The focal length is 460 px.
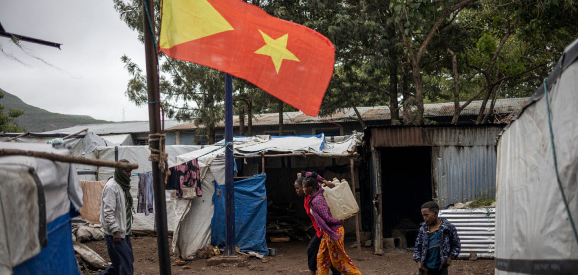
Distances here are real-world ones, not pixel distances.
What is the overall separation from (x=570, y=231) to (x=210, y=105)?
60.1ft

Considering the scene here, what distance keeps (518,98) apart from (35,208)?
25.5 m

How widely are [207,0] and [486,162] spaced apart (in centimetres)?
855

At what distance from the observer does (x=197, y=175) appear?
10.8 meters

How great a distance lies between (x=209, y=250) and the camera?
1084cm

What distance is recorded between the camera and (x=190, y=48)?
4520 millimetres

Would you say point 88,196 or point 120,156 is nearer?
point 88,196

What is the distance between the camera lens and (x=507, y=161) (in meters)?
3.32

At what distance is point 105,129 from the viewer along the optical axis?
101 ft

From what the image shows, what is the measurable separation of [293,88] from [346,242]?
9517mm

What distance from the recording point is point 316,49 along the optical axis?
5.04 m

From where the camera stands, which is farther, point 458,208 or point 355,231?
point 355,231

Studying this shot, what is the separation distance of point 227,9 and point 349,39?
11421mm

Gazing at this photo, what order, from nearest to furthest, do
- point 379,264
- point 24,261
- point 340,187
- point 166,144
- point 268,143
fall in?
point 24,261 → point 340,187 → point 379,264 → point 268,143 → point 166,144

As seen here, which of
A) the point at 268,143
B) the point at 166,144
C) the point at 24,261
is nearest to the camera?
the point at 24,261

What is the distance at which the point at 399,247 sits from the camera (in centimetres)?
1191

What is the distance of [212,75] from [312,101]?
14.7 m

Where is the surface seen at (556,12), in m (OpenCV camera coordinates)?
(6.74, -3.14, 11.68)

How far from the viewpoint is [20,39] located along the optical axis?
18.1ft

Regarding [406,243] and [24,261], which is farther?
[406,243]

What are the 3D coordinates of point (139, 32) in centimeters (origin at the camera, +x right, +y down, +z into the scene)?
(-610, -428, 1891)

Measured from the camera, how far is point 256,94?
19109 millimetres

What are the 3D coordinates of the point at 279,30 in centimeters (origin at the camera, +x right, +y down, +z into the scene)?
(-11, -117, 504)
